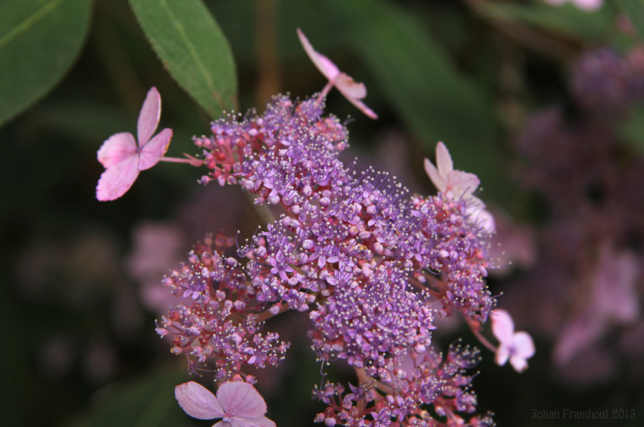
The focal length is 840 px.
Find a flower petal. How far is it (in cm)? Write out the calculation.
Position in the image: (149, 116)
Opposite edges: (140, 147), (156, 87)
Span in the image = √((156 − 140)² + (147 − 87)²) = 62 px
Physical span ≈ 1.7 cm
Depth = focal length × physical span ÷ span in the image = 840 × 1.7 ÷ 62 = 23.0 cm
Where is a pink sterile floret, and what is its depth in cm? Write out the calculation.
Position in the image: (132, 154)
Opposite edges: (101, 200), (160, 96)
Span in the image = √((160 − 101)² + (200 − 96)²) = 120 px
Physical span ≈ 3.3 cm
Depth = focal length × physical span ÷ span in the image = 840 × 3.3 ÷ 120 = 23.1 cm
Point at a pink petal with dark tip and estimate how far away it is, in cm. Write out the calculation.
Position in the image: (198, 401)
Opposite edges: (174, 387), (224, 416)
Span in the image = √((224 − 174)² + (416 − 387)²) = 58 px
Physical span ≈ 1.4 cm
Depth = focal length × physical span ÷ span in the image = 840 × 1.4 ÷ 58 = 20.3 cm
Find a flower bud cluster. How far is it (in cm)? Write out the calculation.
Position in the image: (217, 316)
Opposite edges: (185, 265), (257, 366)
Span in the image = √((257 − 185)² + (366 − 265)²) = 124 px
Physical span ≈ 3.1 cm
Depth = focal length × physical span ÷ span in the image = 840 × 3.1 ÷ 124 = 21.0 cm
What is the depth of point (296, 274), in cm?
20.7
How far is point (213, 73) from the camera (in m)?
0.26
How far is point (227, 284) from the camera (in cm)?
21.4
